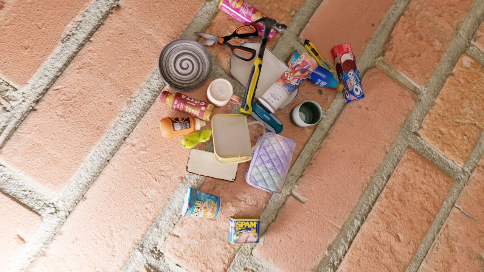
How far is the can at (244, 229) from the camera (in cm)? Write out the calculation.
Edge pixels: (230, 229), (259, 229)
Real size ≈ 9.7 cm
Size in pixels = 259 − 230 = 29 px
Focal length ≈ 350 px
Distance = focal length × real size / size in pixels = 350 × 9.7 / 29 = 117.1 cm
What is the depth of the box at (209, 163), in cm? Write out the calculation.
Edge pixels: (187, 159), (237, 170)
Real size ≈ 16.6 cm
Size in pixels = √((237 − 187)² + (170 − 159)²) = 51 px
Distance = focal length × real size / size in pixels = 350 × 16.6 / 51 = 113.9 cm
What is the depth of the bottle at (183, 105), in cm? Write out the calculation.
Edge pixels: (160, 95), (212, 113)
Real size ≈ 18.0 cm
Size in pixels = √((212 − 160)² + (113 − 95)²) = 55 px
Distance = focal length × real size / size in pixels = 350 × 18.0 / 55 = 114.5 cm
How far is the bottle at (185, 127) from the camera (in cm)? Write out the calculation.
Edge pixels: (159, 126), (205, 125)
Real size ≈ 15.1 cm
Size in pixels = √((205 − 159)² + (126 − 125)²) = 46 px
Distance = focal length × real size / size in pixels = 350 × 15.1 / 46 = 114.9 cm
